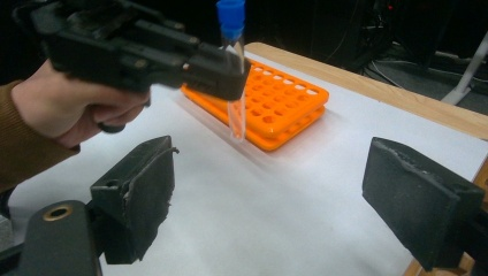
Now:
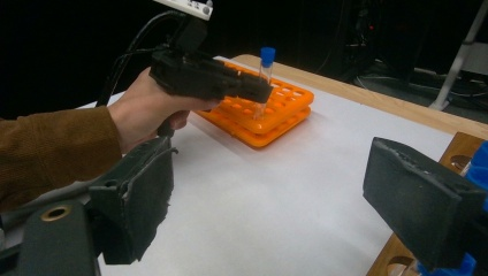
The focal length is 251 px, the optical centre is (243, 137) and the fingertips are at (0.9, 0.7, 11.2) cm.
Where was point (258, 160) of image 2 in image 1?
[269, 164]
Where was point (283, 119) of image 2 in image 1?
[296, 120]
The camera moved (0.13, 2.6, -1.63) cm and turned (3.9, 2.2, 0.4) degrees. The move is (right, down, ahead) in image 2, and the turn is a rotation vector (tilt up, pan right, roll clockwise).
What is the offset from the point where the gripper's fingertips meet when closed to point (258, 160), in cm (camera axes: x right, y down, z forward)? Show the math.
In image 1: (269, 164)
Lens distortion: small
Corrected for the turn = (269, 164) rotated by (-3.9, -2.2, -0.4) degrees = (260, 181)
Disparity in y = 181 - 160 = 21 px
Pixels from centre = 181 - 137 = 44 px
Depth = (focal length · move down - pixels from centre · move ahead) / disparity = (251 · 2.6 - 44 · (-1.63)) / 21 = (652.6 - (-71.72)) / 21 = 724.32 / 21 = 34.5 cm
Right of the camera = (x - centre x) · depth / focal length = (258 - 243) · 34.5 / 251 = 2.1 cm
Down from the camera = (y - centre y) · depth / focal length = (160 - 137) · 34.5 / 251 = 3.2 cm
Offset = (right, down, depth) - fingertips = (2.1, 3.2, 34.5) - (0.9, 0.7, 11.2) = (1.2, 2.5, 23.3) cm
Between the fingers? no
